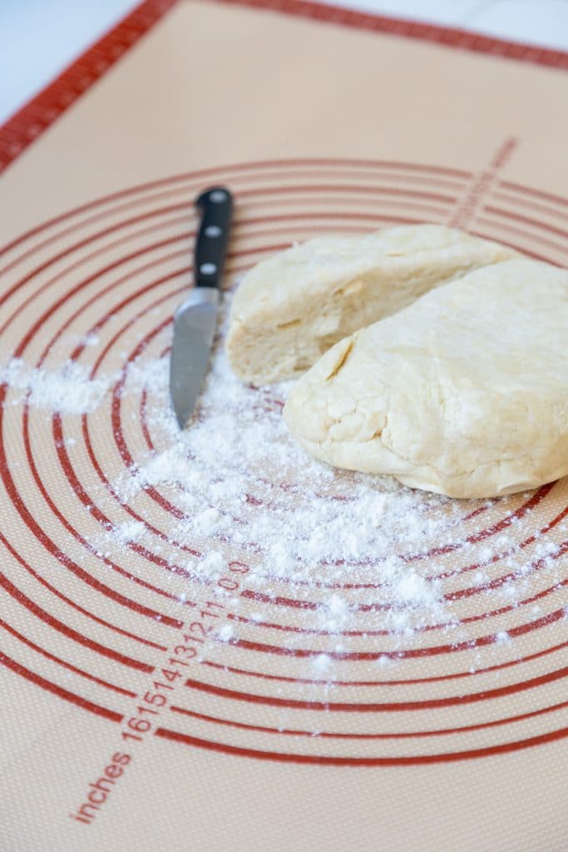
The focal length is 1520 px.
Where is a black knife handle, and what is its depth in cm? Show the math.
Pixel: (212, 235)
Endpoints: (207, 286), (218, 186)
Size in pixels = √((218 - 207)² + (286 - 186)²) = 101 px
Real size ≈ 6.6 cm
Distance = focal length × real size / size in pixels = 1520 × 6.6 / 101 = 99.3 cm
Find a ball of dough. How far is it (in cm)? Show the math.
Pixel: (339, 291)
Endpoints: (226, 343), (495, 243)
Size in pixels = √((495 - 226)² + (343 - 243)²) = 287 px
Real size ≈ 17.3 cm
Distance = focal length × real size / size in pixels = 1520 × 17.3 / 287 = 91.6 cm
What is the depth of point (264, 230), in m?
1.029
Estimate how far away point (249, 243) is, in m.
1.021
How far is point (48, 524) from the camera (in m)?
0.827
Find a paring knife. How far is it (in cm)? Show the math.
Pixel: (200, 304)
Endpoints: (180, 427), (220, 186)
Size in pixels = √((220 - 180)² + (427 - 186)²) = 244 px
Real size ≈ 15.2 cm
Distance = focal length × real size / size in pixels = 1520 × 15.2 / 244 = 94.7 cm
